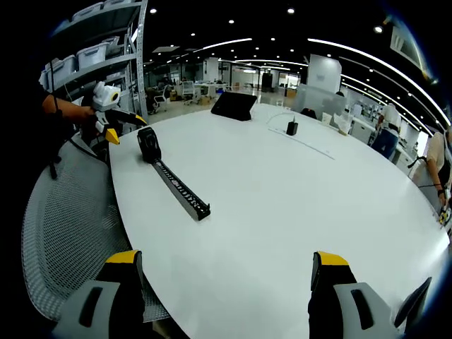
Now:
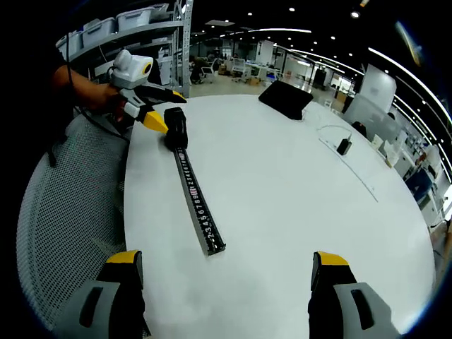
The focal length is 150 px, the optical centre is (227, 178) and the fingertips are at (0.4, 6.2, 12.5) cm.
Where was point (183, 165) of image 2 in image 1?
[164, 170]
